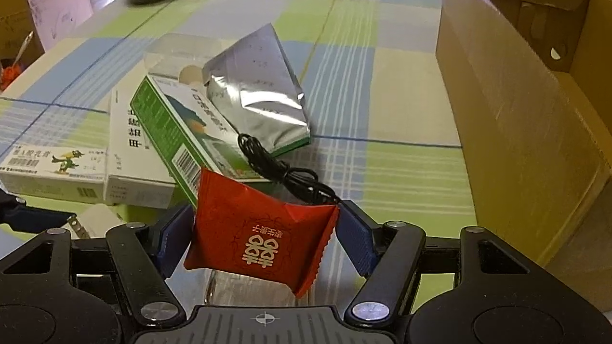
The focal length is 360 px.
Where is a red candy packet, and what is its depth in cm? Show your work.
Pixel: (245, 232)
Edge pixels: (196, 218), (321, 253)
Size in pixels = sqrt((321 - 196)^2 + (253 - 218)^2) = 130 px
Real size ≈ 5.0 cm
Distance = focal length * real size / size in pixels = 360 * 5.0 / 130 = 13.8 cm
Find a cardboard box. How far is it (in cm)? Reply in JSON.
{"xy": [545, 67], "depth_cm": 13.5}
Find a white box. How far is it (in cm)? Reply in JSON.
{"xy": [66, 173], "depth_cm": 25.3}
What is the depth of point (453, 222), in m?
0.22
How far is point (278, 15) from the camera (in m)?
0.53
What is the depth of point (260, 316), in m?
0.06
